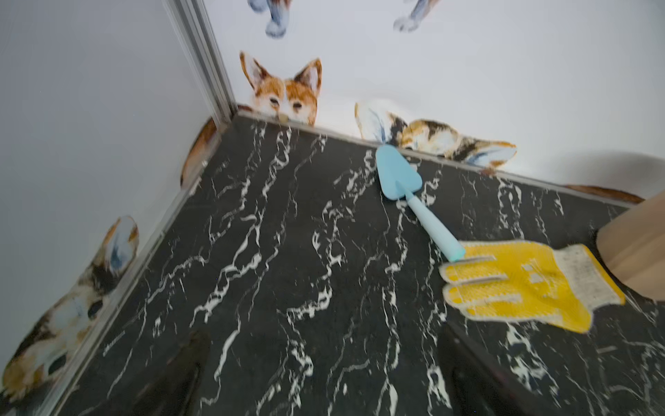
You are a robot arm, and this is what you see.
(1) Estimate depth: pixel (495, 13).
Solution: about 10.7in
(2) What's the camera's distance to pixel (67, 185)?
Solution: about 10.0in
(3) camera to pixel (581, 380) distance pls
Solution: about 10.6in
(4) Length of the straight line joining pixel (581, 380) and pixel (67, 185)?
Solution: about 24.3in
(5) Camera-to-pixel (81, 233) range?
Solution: about 10.9in
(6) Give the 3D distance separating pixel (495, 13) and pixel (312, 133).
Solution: about 11.3in
